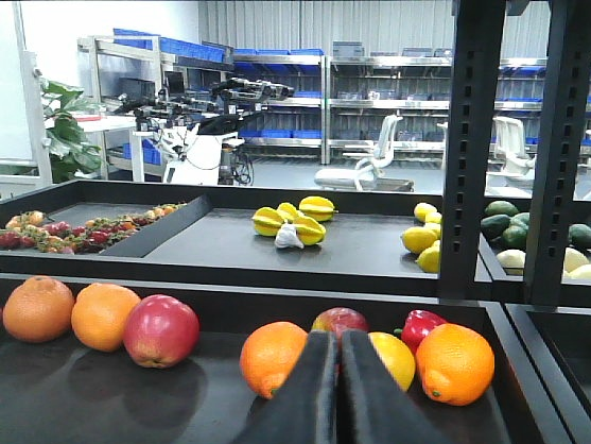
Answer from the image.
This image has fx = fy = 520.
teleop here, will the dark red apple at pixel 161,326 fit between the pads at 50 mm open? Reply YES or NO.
NO
